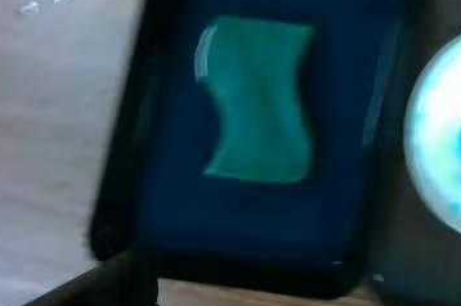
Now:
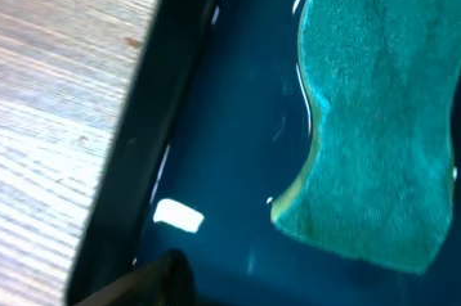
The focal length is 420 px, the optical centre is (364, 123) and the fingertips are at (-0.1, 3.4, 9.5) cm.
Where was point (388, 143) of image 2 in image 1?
[263, 112]
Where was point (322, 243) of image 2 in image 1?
[239, 178]
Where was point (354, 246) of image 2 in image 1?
[258, 175]
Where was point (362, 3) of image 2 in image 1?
[234, 42]
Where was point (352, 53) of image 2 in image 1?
[234, 69]
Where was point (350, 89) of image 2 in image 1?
[237, 87]
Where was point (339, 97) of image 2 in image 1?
[232, 92]
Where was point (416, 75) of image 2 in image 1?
[270, 73]
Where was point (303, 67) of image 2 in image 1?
[209, 80]
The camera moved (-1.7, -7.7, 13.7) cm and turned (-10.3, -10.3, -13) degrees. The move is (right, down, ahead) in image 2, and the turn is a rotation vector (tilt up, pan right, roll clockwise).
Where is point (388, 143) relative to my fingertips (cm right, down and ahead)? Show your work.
Match in image 1: (263, 112)
Lens distortion: small
Without the rotation = (263, 112) rotated by (10.3, 10.3, 13) degrees = (352, 23)
Disparity in y = 23 - 143 = -120 px
Pixels from centre = 23 - 123 = -100 px
Depth = (focal length * move down - pixels from centre * move ahead) / disparity = (420 * (-7.7) - (-100) * 13.7) / (-120) = (-3234 - (-1370)) / (-120) = -1864 / (-120) = 15.5 cm
Right of the camera = (x - centre x) * depth / focal length = (388 - 364) * 15.5 / 420 = 0.9 cm
Down from the camera = (y - centre y) * depth / focal length = (143 - 123) * 15.5 / 420 = 0.7 cm
Offset = (right, down, depth) - fingertips = (0.9, 0.7, 15.5) - (-0.1, 3.4, 9.5) = (1.0, -2.7, 6.0) cm
Between the fingers? no
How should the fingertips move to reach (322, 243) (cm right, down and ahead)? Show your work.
Match in image 1: (239, 178)
Lens distortion: small
Without the rotation = (239, 178) rotated by (10.3, 10.3, 13) degrees = (317, 82)
Disparity in y = 82 - 243 = -161 px
Pixels from centre = 82 - 123 = -41 px
Depth = (focal length * move down - pixels from centre * move ahead) / disparity = (420 * (-7.7) - (-41) * 13.7) / (-161) = (-3234 - (-561.7)) / (-161) = -2672.3 / (-161) = 16.6 cm
Right of the camera = (x - centre x) * depth / focal length = (322 - 364) * 16.6 / 420 = -1.7 cm
Down from the camera = (y - centre y) * depth / focal length = (243 - 123) * 16.6 / 420 = 4.7 cm
Offset = (right, down, depth) - fingertips = (-1.7, 4.7, 16.6) - (-0.1, 3.4, 9.5) = (-1.6, 1.3, 7.1) cm
Between the fingers? no
